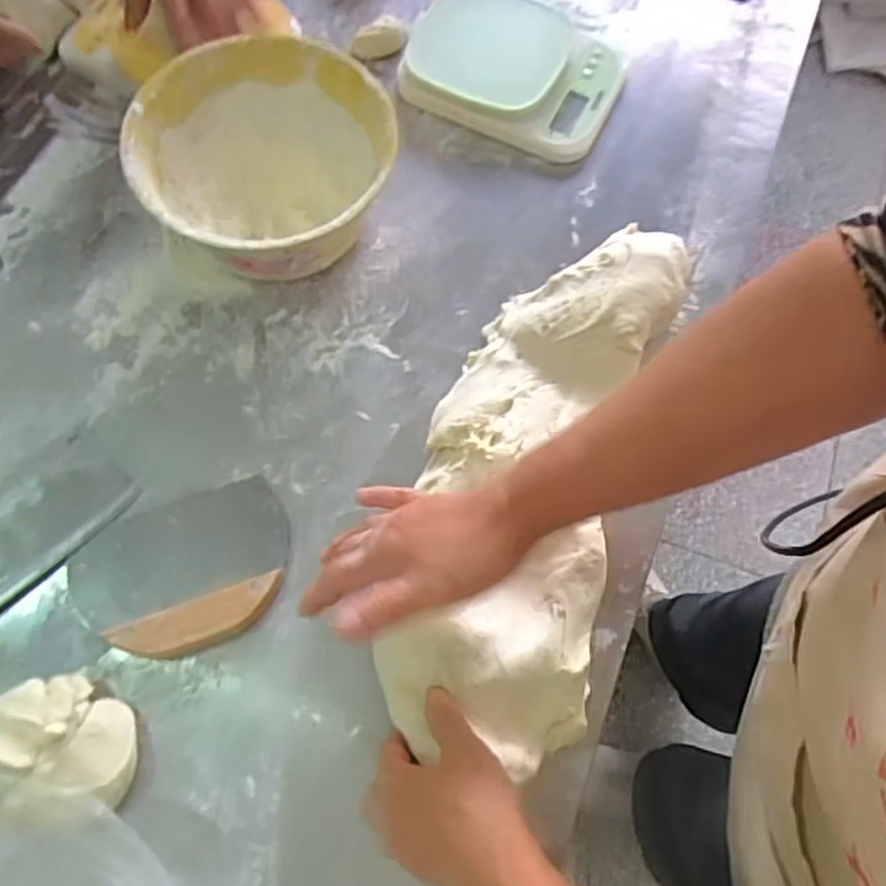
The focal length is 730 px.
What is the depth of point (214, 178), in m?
0.563
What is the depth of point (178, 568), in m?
0.525
